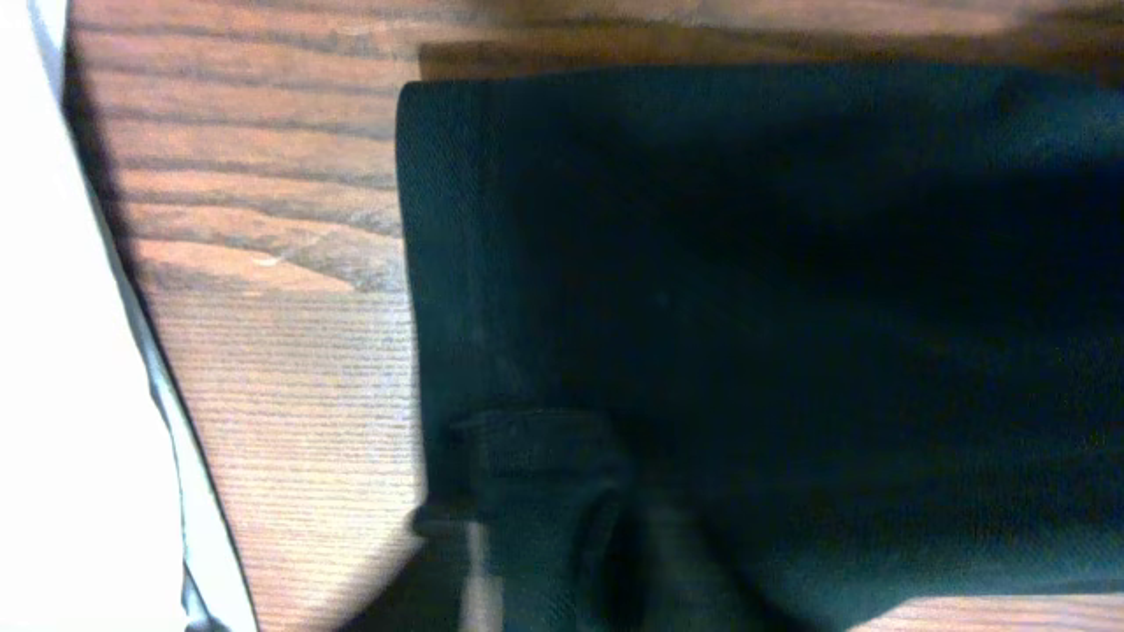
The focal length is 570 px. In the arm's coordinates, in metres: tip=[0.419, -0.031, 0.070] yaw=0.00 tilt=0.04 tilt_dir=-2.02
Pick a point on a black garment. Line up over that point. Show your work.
Black garment: at (763, 264)
Spot straight below the gripper: (569, 311)
Gap right in the picture ≈ 0.052 m
Gap up in the picture ≈ 0.015 m
Picture right, in the arm's axes = (cos(yaw), sin(yaw)) = (cos(0.00), sin(0.00)) = (1.000, 0.000)
Picture up, in the arm's axes = (-sin(yaw), cos(yaw)) = (0.000, 1.000)
Move = gap right × picture right + gap up × picture up = 0.052 × (1.000, 0.000) + 0.015 × (0.000, 1.000) = (0.052, 0.015) m
Target = tip + move = (0.419, -0.031) + (0.052, 0.015) = (0.471, -0.016) m
Distance to move = √(0.052² + 0.015²) = 0.054 m
Lined up to begin with (within 0.02 m)? 0.054 ≥ 0.02, so no
